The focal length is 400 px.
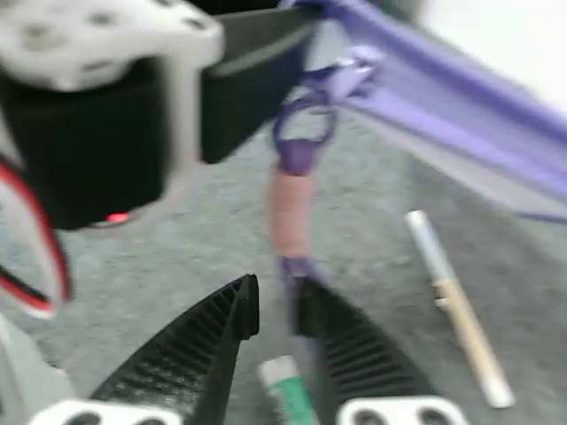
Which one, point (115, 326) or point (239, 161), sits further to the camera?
point (239, 161)

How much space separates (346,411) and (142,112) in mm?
69

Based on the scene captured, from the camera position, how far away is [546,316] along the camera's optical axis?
257 mm

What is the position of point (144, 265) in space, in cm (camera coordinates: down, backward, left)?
(3.4, -26.0, 9.6)

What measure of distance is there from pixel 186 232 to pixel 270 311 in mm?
81

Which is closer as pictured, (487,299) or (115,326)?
(115,326)

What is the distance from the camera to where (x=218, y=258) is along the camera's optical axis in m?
0.27

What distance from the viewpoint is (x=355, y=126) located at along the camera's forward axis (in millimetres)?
349

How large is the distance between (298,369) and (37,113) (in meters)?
0.20

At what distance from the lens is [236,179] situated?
30.6cm

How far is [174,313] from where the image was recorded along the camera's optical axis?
24.3cm

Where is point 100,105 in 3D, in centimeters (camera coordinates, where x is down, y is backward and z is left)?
(-1.8, -6.8, 3.3)

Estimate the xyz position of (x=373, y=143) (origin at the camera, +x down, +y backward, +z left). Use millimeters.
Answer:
(-59, -338, -69)

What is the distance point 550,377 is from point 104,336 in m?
0.26

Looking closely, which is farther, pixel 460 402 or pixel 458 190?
pixel 458 190

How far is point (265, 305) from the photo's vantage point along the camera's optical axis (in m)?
0.25

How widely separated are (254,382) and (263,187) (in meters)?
0.14

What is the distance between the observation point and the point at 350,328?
0.10 m

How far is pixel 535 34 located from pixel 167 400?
473 millimetres

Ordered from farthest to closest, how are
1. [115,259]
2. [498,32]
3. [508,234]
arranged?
[498,32] → [508,234] → [115,259]

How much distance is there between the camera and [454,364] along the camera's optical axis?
23.6 cm

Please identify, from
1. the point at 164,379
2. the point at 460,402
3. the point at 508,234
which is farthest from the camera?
the point at 508,234

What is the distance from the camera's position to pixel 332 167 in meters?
0.32
